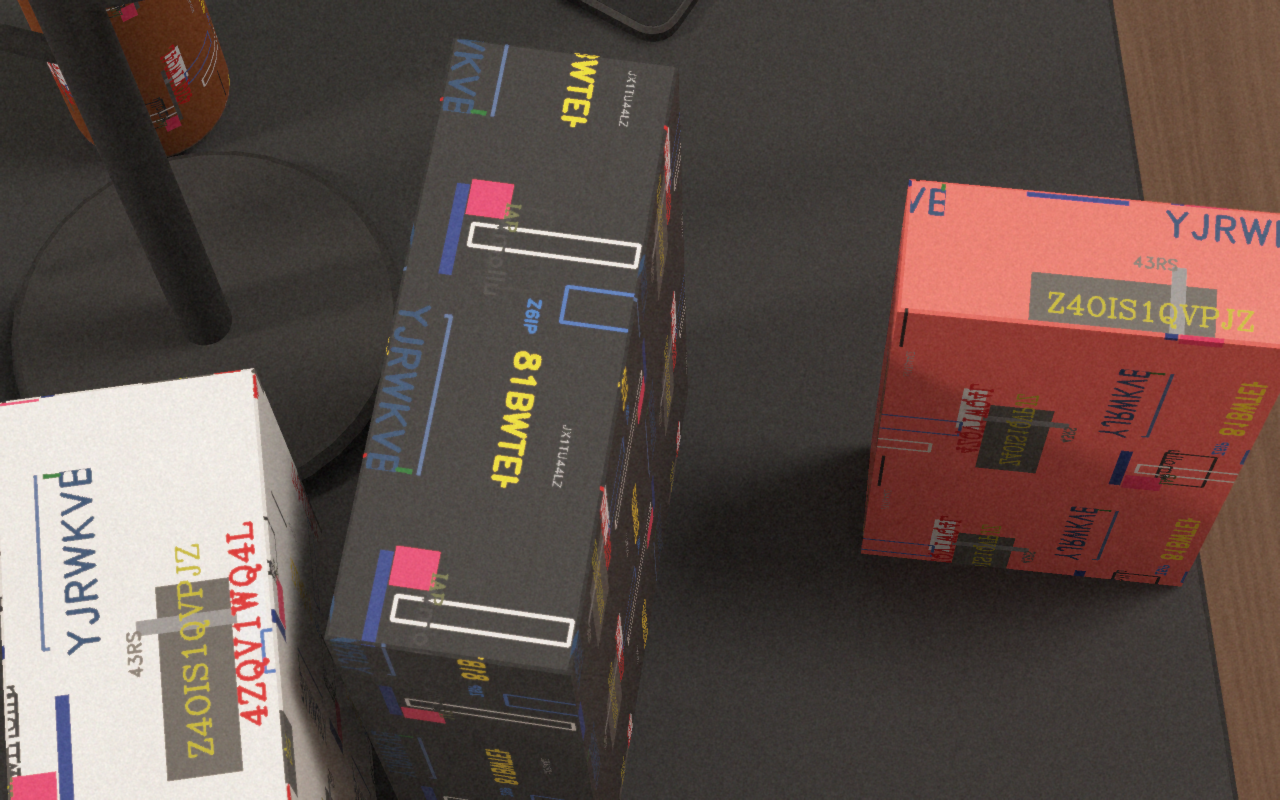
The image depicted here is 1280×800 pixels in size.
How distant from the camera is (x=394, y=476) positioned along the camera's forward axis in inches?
23.28

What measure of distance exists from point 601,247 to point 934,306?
84 millimetres

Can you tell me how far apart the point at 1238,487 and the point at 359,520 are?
116.4 centimetres

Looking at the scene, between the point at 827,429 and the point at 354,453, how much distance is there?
0.483ft

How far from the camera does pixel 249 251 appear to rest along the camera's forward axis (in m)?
0.826

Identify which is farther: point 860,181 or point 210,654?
point 860,181

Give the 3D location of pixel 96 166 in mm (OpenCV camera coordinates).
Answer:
(-178, -76, 856)

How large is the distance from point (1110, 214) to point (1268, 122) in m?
1.173

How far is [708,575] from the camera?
2.609 feet

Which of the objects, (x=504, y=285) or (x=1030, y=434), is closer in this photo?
(x=504, y=285)

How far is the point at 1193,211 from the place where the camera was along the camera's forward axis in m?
0.640

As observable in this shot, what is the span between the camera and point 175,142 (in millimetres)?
845

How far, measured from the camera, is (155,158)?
27.96 inches

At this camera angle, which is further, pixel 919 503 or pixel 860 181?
pixel 860 181

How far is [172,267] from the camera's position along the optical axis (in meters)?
0.763

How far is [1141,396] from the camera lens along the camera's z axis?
662 mm

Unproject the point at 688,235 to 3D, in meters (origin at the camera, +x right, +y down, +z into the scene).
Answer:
(0.016, -0.053, 0.840)
